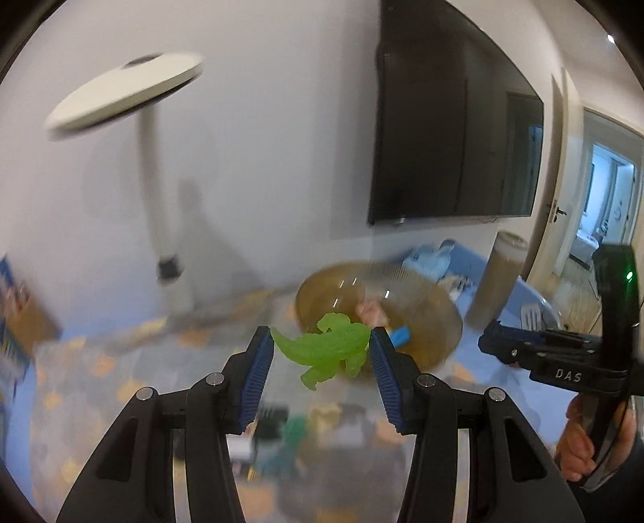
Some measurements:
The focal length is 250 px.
In this picture, how far from the camera is pixel [277, 122]? -> 36.2 centimetres
dist pixel [506, 213] to pixel [274, 430]? -> 87.8 centimetres
Tell me the distance from the viewpoint to pixel [473, 314]. -> 41.9 centimetres
between pixel [377, 336] and pixel [506, 213] which is further from camera -> pixel [506, 213]
How far from the camera would you say pixel [498, 174] is? -> 53.3 centimetres
Give the depth of pixel [274, 430] relative to the camera. -> 24.6 centimetres
How far back from the lens is pixel [308, 216]? -> 47.5 centimetres
distance pixel [498, 174] and pixel [277, 122] -> 60.8 centimetres
